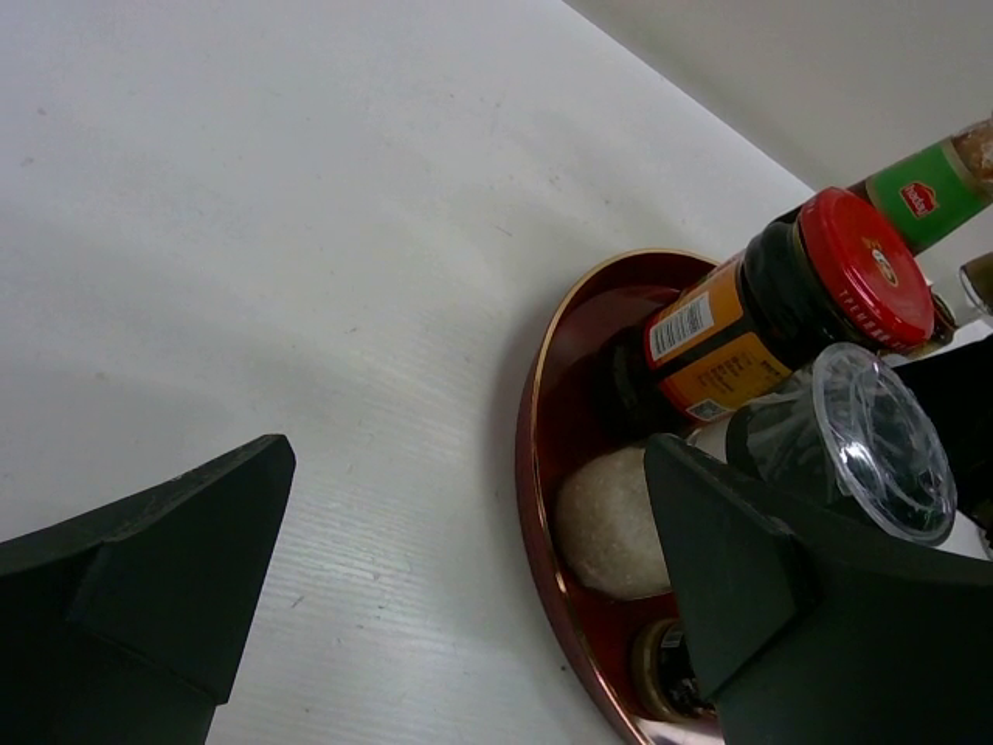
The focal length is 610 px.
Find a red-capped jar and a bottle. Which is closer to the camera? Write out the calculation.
Red-capped jar: at (829, 275), depth ~ 20.4 cm
Bottle: at (939, 187), depth ~ 24.7 cm
Comparison: 20.4 < 24.7
Answer: red-capped jar
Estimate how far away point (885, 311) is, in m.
0.204
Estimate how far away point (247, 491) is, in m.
0.123
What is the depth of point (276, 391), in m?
0.228
